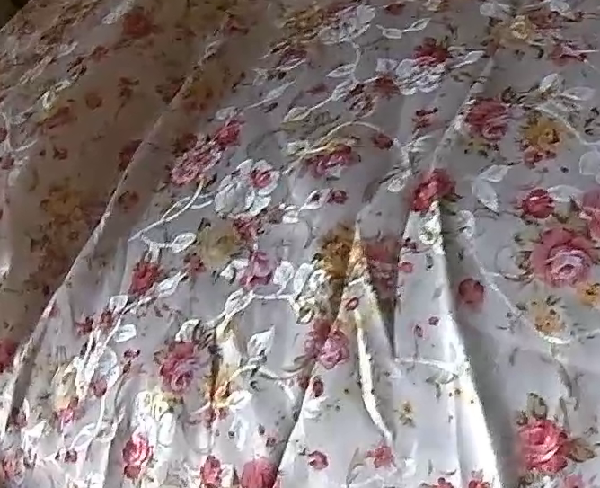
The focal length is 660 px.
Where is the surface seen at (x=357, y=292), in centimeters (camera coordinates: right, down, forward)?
(2.6, 2.2, 31.0)

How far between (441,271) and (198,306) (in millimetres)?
139

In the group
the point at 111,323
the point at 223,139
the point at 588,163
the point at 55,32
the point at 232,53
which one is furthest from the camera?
the point at 55,32

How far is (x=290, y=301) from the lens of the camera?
33.2 centimetres

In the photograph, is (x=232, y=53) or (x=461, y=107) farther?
(x=232, y=53)

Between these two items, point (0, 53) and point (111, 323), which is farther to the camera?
point (0, 53)

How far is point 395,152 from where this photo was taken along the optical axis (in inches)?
13.80

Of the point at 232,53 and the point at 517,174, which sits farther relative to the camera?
the point at 232,53

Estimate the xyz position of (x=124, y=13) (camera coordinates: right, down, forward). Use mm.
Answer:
(-141, -178, 487)

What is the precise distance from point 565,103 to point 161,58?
0.303m

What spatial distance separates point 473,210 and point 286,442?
0.451 ft

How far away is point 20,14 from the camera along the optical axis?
1.963 feet

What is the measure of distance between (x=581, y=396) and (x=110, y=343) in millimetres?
271

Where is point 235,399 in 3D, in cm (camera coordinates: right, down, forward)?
(-3.3, 7.5, 32.4)

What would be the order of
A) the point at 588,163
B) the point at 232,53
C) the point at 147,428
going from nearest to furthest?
the point at 588,163, the point at 147,428, the point at 232,53

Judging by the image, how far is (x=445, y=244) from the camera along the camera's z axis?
30.0cm

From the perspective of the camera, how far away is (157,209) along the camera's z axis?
0.429 meters

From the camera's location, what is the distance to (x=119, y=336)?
0.388 metres

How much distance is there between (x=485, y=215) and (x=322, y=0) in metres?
0.263

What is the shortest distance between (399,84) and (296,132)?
0.066 meters

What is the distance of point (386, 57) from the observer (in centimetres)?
40.3

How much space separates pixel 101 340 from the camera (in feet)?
1.296

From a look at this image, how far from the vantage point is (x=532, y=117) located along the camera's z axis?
32.1cm
